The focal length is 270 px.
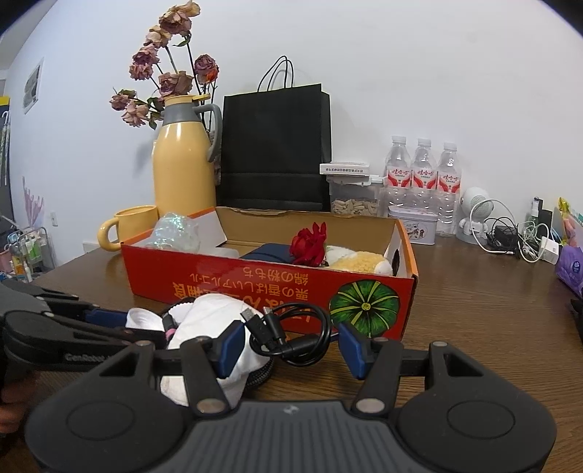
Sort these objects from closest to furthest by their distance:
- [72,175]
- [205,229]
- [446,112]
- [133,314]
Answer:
[133,314] → [205,229] → [446,112] → [72,175]

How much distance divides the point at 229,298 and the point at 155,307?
0.114 meters

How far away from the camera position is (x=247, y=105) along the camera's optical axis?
1.819 feet

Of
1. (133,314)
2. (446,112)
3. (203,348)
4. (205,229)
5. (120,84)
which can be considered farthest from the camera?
(120,84)

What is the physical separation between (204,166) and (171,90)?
0.219 metres

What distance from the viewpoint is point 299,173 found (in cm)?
56.4

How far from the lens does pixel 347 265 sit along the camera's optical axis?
262 mm

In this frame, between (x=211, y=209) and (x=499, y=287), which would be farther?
(x=211, y=209)

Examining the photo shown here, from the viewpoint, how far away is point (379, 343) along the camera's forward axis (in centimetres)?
9.6

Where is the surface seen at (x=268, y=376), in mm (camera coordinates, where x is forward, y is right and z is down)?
(194, -18, 87)

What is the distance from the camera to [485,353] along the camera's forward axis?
7.94 inches

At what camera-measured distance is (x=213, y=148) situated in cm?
50.0

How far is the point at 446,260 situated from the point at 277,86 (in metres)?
0.586

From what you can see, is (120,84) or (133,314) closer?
(133,314)

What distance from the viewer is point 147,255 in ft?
0.894

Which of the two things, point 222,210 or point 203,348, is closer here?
point 203,348

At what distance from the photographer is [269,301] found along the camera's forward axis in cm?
24.4

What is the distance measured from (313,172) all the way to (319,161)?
26 mm

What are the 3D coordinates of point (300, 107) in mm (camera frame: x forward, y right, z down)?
(513, 17, -331)

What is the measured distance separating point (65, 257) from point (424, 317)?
5.927 ft

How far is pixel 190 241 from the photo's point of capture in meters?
0.286

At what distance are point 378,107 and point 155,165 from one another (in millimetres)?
531

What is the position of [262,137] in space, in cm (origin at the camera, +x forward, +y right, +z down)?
(56.8, -6.7, -28.5)
